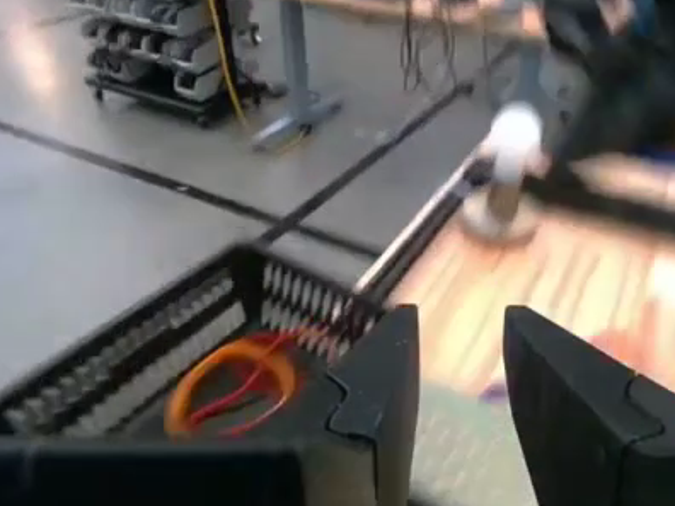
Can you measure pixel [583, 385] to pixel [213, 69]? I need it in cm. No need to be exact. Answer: Approx. 304 cm.
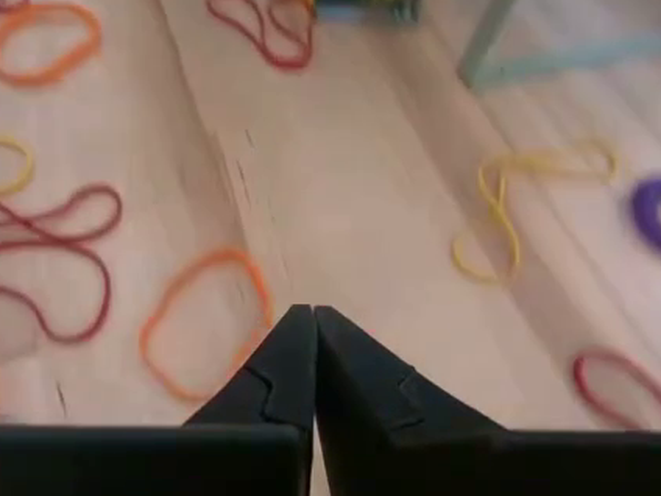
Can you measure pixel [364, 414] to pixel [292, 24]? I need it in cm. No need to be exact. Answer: Approx. 29 cm.
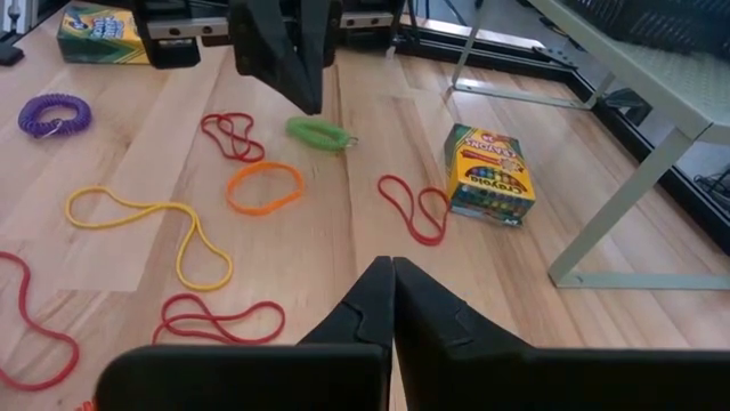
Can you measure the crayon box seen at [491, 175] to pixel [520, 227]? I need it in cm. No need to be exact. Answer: Approx. 6 cm.
